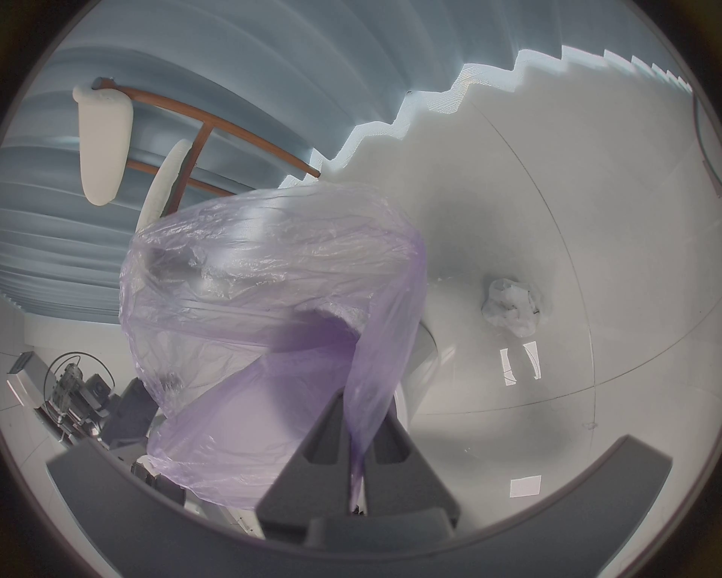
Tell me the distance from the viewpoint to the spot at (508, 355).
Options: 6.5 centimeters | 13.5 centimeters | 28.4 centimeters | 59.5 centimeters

28.4 centimeters

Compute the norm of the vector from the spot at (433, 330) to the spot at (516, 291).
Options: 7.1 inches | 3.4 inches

7.1 inches

